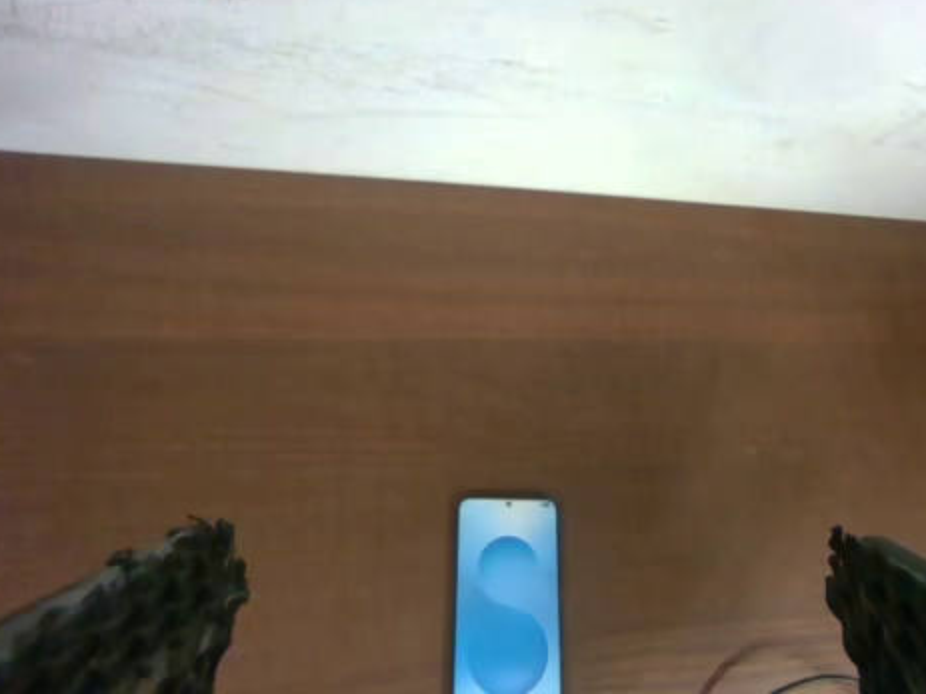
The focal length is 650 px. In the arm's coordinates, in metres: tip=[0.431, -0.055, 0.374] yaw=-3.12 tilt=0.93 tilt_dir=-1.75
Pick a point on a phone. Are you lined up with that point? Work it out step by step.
Phone: at (505, 557)
Spot straight below the gripper: (391, 625)
Error right in the picture ≈ 0.074 m
Error up in the picture ≈ 0.046 m
Picture right, in the arm's axes = (cos(yaw), sin(yaw)) = (cos(-3.12), sin(-3.12)) = (-1.000, -0.022)
Picture up, in the arm's axes = (-sin(yaw), cos(yaw)) = (0.022, -1.000)
Move = error right × picture right + error up × picture up = 0.074 × (-1.000, -0.022) + 0.046 × (0.022, -1.000) = (-0.073, -0.048) m
Goal = tip + move = (0.431, -0.055) + (-0.073, -0.048) = (0.358, -0.103) m
Distance to move = √((-0.073)² + (-0.048)²) = 0.087 m
Lined up (within 0.02 m)? 0.087 ≥ 0.02, so no
